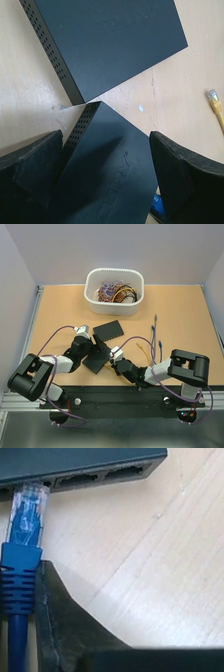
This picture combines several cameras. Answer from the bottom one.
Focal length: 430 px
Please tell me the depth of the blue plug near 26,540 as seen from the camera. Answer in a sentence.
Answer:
From the lens, the blue plug near 26,540 is about 13.9 cm away.
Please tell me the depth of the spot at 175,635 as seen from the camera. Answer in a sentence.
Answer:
From the lens, the spot at 175,635 is about 15.9 cm away.
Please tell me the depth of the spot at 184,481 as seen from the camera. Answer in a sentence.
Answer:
From the lens, the spot at 184,481 is about 16.7 cm away.
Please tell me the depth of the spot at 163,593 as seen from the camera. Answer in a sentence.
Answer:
From the lens, the spot at 163,593 is about 16.0 cm away.
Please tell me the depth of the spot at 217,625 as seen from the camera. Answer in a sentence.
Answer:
From the lens, the spot at 217,625 is about 16.2 cm away.
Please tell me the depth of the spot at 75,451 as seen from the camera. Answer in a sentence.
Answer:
From the lens, the spot at 75,451 is about 13.7 cm away.
